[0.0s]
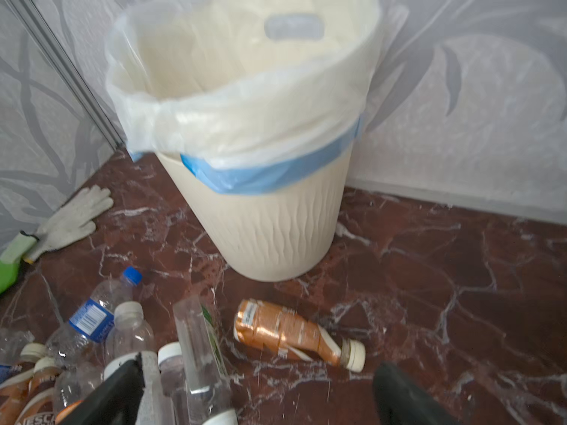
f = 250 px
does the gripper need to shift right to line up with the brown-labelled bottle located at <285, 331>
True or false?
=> True.
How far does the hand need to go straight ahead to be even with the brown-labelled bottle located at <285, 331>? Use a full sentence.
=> The along-axis distance from the fingertips to the brown-labelled bottle located at <285, 331> works out to 16.6 cm.
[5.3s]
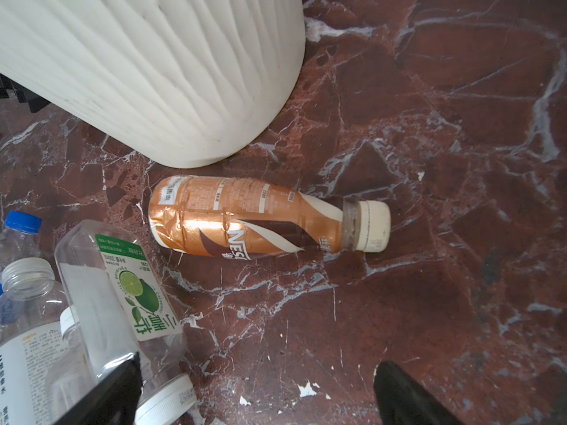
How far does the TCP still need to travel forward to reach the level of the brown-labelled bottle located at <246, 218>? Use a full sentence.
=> The approach-axis offset between the TCP and the brown-labelled bottle located at <246, 218> is 8.8 cm.
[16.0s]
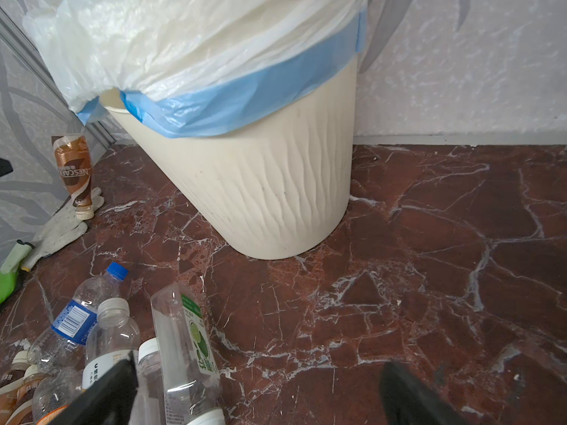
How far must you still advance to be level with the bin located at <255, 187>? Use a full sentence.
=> The along-axis distance from the fingertips to the bin located at <255, 187> works out to 16.3 cm.
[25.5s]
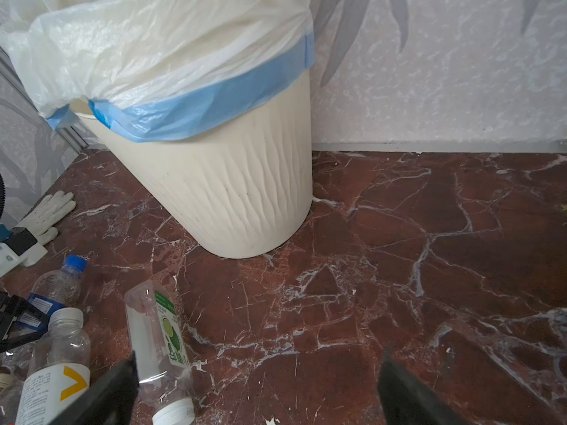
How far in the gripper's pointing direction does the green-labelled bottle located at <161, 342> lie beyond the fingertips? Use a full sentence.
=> Along where the gripper points, the separation between its tips and the green-labelled bottle located at <161, 342> is 13.7 cm.
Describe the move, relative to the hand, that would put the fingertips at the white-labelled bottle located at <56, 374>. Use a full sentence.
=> To land the fingertips on the white-labelled bottle located at <56, 374>, translate the gripper 22.8 cm to the left, 18.8 cm down and 13.1 cm forward.
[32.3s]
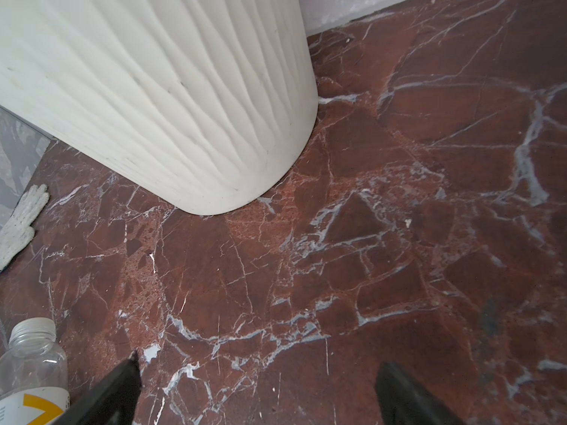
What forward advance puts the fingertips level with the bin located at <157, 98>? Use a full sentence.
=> Ignoring sideways offset, the bin located at <157, 98> is ahead of the fingertips along the approach axis by 10.3 cm.
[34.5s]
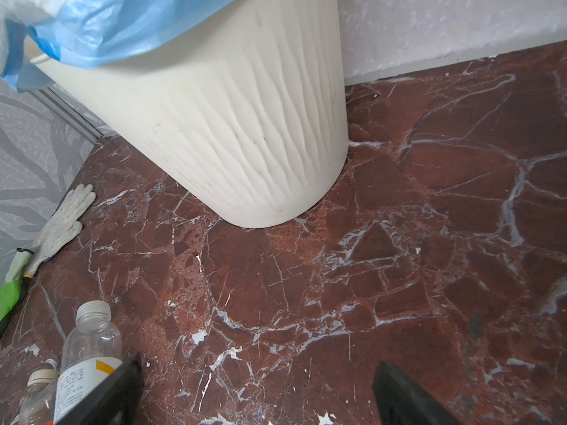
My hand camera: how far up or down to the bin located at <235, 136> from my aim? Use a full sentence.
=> Relative to where the jaws point in the wrist view, the bin located at <235, 136> is 5.8 cm up.
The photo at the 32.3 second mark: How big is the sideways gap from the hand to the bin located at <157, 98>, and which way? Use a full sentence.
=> The left-right offset of the bin located at <157, 98> with respect to the end effector is 5.5 cm to the left.
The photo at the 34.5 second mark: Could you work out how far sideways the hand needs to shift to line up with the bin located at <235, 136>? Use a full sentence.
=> To be in line with the bin located at <235, 136>, the fingertips should slide 1.3 cm to the left.
